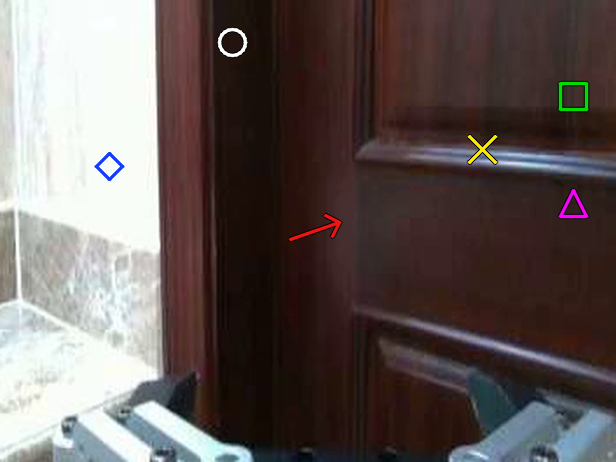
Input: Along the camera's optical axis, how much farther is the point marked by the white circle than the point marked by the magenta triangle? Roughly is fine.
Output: 140mm behind.
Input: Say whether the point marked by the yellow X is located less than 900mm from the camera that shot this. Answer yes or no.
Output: yes
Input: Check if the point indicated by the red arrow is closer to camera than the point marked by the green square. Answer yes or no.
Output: no
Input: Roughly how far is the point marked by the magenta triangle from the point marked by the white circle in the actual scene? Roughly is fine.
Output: ~358mm
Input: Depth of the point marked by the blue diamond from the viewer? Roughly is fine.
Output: It's roughly 721mm from the lens.
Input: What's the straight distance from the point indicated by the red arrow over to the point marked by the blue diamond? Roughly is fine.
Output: That's roughly 309mm.
